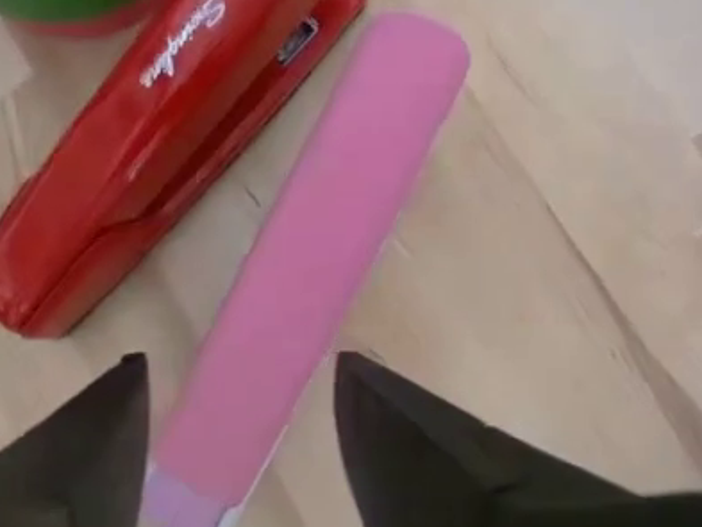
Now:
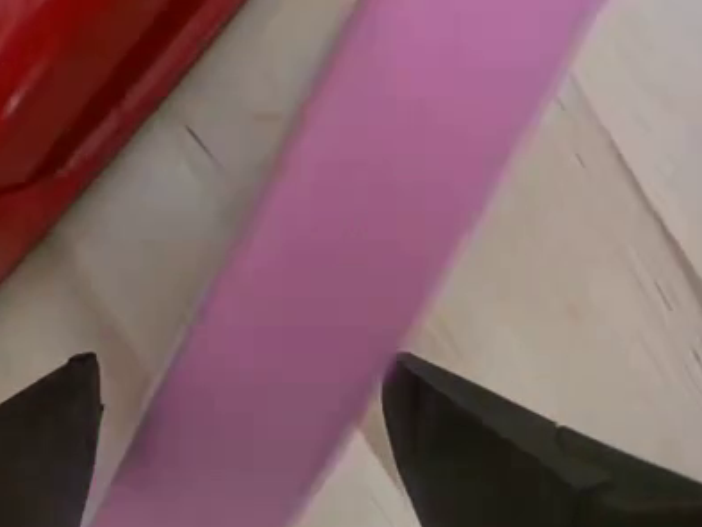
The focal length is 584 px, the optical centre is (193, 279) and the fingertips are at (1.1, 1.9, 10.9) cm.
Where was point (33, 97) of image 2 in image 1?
[144, 167]
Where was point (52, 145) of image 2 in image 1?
[155, 197]
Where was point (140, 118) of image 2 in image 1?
[209, 182]
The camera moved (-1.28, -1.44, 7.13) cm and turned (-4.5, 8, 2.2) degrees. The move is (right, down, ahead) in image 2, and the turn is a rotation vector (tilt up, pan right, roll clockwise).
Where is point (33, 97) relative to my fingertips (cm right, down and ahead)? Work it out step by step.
In image 1: (144, 167)
Lens distortion: small, but the parallax is too slight for a reliable depth
Estimated depth ~ 11.1 cm
Right of the camera = (x - centre x) * depth / focal length = (33 - 193) * 11.1 / 584 = -3.0 cm
Down from the camera = (y - centre y) * depth / focal length = (97 - 279) * 11.1 / 584 = -3.5 cm
Offset = (right, down, depth) - fingertips = (-3.0, -3.5, 11.1) - (1.1, 1.9, 10.9) = (-4.1, -5.4, 0.2) cm
If I closed now, would that point be between the fingertips? no
